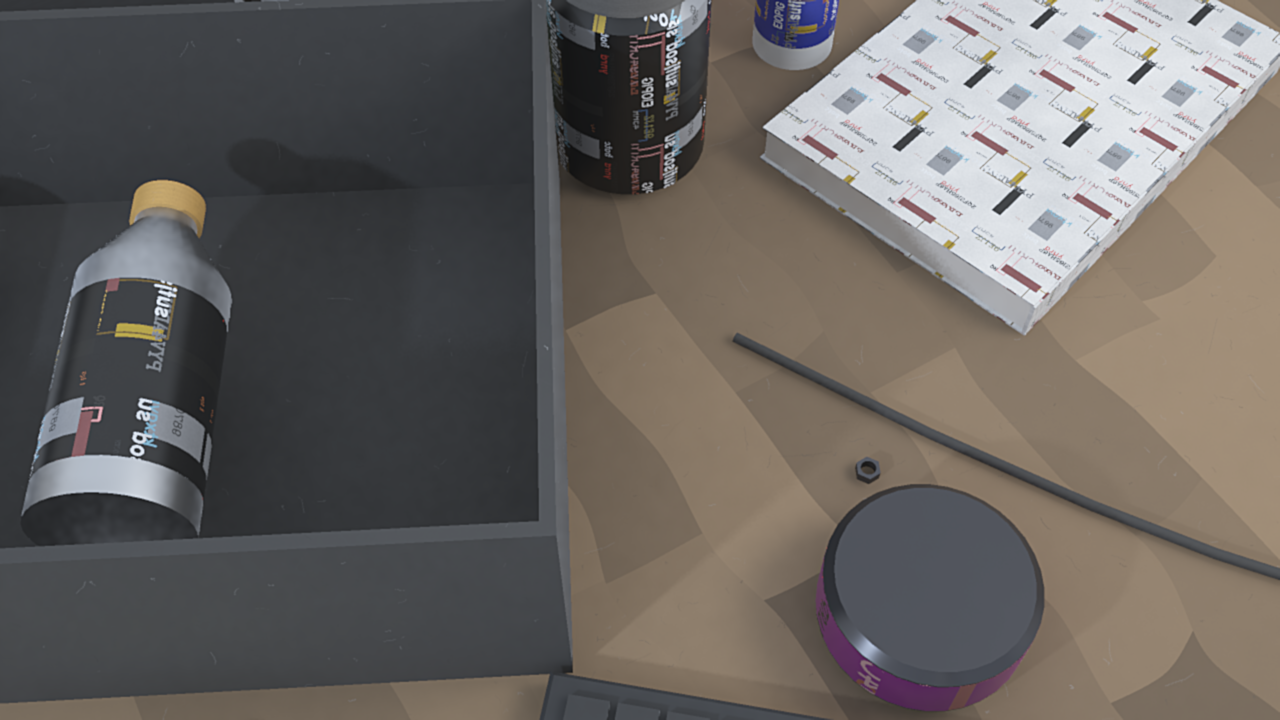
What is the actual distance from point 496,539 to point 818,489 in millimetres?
190

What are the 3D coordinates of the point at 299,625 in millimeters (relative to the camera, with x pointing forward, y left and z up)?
(482, 121, -95)

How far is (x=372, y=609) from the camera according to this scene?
474mm

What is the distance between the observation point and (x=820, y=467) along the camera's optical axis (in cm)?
58.6

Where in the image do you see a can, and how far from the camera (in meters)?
(928, 597), 0.514 meters

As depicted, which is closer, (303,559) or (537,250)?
(303,559)

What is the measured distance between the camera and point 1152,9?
714 mm

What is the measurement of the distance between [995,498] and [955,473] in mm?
20

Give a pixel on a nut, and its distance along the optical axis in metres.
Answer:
(870, 464), 0.583 metres

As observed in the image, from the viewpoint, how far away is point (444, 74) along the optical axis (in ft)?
2.001

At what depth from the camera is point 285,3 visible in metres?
0.576

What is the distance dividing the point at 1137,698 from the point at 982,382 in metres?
0.152

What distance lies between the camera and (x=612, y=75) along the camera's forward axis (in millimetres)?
600

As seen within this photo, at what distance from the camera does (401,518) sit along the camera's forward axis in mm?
569

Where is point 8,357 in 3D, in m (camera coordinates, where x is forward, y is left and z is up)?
(0.616, 0.288, 0.001)

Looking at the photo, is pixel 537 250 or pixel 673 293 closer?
pixel 537 250

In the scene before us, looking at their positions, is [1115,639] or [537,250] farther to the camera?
[1115,639]

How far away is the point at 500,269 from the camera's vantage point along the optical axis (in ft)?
2.110

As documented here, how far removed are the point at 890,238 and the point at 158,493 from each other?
35.4cm
